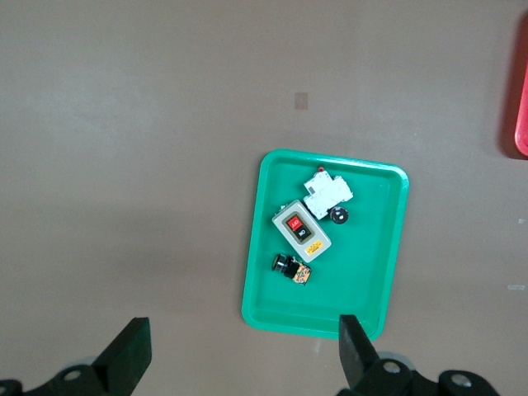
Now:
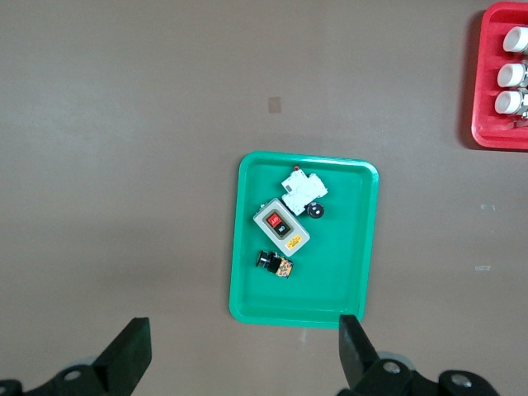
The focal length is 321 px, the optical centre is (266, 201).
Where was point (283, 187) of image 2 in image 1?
[305, 189]
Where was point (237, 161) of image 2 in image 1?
[258, 158]
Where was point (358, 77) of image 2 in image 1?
[392, 75]
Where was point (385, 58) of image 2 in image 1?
[423, 56]
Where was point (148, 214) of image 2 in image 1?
[163, 209]
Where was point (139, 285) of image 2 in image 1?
[149, 281]
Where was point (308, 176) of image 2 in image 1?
[333, 178]
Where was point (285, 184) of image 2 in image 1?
[307, 185]
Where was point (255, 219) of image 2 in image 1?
[274, 220]
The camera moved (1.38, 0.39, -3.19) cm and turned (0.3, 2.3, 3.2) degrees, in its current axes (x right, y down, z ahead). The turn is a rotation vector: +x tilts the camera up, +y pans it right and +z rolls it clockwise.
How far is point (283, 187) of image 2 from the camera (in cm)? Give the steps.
Match in image 1: (305, 189)
Lens distortion: small
Corrected for the turn = (305, 189) rotated by (-0.3, -2.3, -3.2) degrees = (291, 189)
Parallax in x = 291 − 283 = 8 px, too small to triangulate
Estimated depth ≈ 61.7 cm
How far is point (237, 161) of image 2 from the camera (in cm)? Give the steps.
Match in image 1: (258, 158)
Lens distortion: small
Corrected for the turn = (258, 158) rotated by (-0.3, -2.3, -3.2) degrees = (243, 161)
Parallax in x = 243 − 237 = 6 px, too small to triangulate
Estimated depth ≈ 61.4 cm
